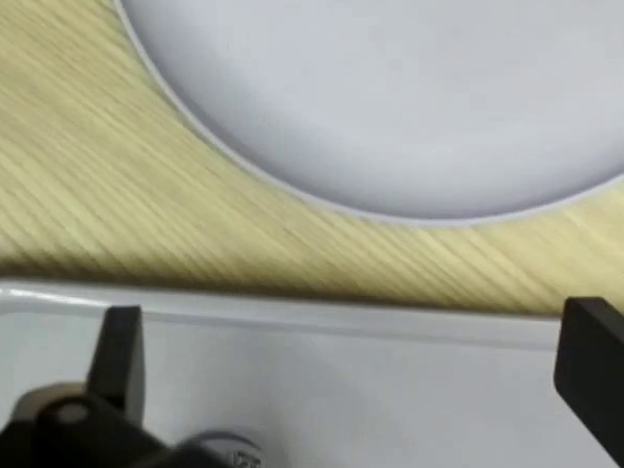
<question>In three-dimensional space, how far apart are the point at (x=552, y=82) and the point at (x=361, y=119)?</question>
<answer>0.073 meters</answer>
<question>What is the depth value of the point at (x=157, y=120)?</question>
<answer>0.305 meters</answer>
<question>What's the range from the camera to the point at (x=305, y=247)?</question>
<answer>0.325 meters</answer>
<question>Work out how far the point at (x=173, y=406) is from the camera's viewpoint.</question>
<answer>0.339 meters</answer>
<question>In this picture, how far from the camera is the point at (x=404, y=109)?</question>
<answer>0.310 meters</answer>
